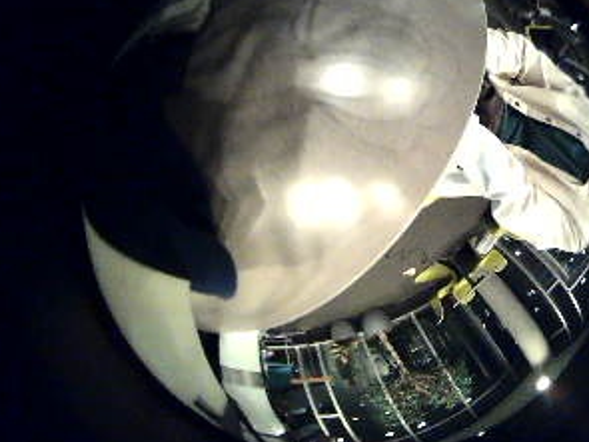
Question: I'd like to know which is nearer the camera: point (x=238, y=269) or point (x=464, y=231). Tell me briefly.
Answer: Looking at point (x=238, y=269) and point (x=464, y=231), what sits nearer the lens is point (x=238, y=269).

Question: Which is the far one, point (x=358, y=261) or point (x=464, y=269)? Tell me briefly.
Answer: Of point (x=358, y=261) and point (x=464, y=269), the one with the larger depth is point (x=464, y=269).

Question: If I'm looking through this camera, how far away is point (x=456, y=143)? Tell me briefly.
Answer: Measured from the camera, point (x=456, y=143) is 0.042 meters away.

